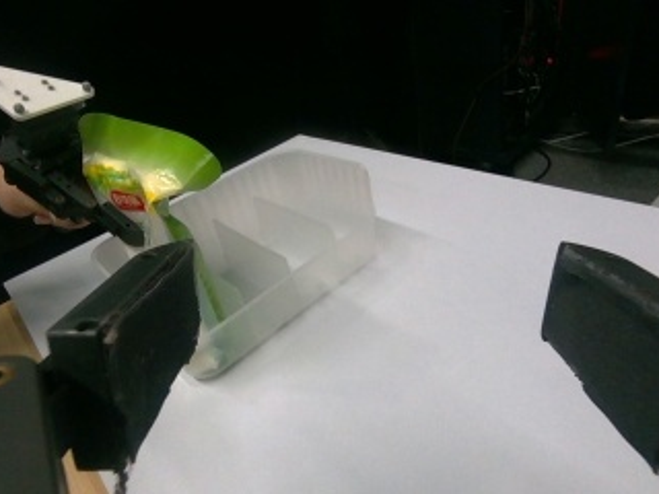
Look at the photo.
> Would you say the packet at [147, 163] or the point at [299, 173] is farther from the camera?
point at [299, 173]
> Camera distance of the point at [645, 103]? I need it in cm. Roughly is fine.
194
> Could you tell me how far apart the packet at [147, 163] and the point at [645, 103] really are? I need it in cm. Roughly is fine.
230
